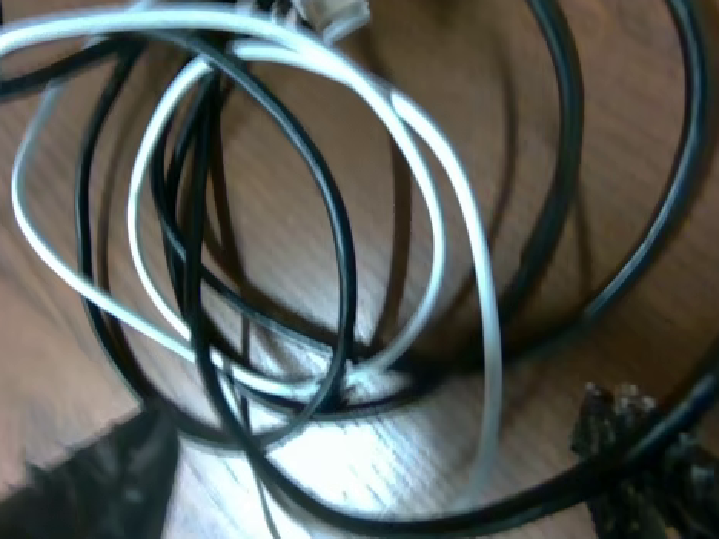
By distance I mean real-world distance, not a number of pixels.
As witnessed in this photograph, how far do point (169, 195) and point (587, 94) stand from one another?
0.435 ft

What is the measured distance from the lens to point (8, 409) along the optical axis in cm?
19.7

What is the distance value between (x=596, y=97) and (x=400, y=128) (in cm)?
5.3

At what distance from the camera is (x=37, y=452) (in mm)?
190

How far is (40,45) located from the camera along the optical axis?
20.0 cm

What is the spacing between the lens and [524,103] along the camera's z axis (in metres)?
0.137

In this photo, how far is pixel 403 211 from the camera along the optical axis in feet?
0.483

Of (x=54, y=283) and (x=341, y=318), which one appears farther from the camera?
(x=54, y=283)

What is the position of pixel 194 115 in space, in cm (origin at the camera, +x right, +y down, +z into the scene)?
(-5.6, -5.2, 16.8)

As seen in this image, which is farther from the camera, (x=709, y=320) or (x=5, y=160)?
(x=5, y=160)

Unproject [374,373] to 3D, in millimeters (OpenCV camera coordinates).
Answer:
(4, 31, 147)

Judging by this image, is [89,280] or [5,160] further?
[5,160]

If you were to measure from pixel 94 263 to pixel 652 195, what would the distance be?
18.4 cm

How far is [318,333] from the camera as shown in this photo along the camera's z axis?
0.154 m

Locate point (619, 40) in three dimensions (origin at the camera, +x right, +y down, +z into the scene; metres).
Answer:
(0.069, -0.061, 0.129)

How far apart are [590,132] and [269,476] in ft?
0.452

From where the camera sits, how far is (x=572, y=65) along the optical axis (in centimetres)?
13.1

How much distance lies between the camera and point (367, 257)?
0.150 meters

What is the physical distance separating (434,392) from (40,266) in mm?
159

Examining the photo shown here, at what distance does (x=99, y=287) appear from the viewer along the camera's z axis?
7.26 inches

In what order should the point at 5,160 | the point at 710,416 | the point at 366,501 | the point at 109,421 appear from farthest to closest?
1. the point at 5,160
2. the point at 109,421
3. the point at 366,501
4. the point at 710,416

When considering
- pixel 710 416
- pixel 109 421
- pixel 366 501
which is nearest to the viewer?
pixel 710 416
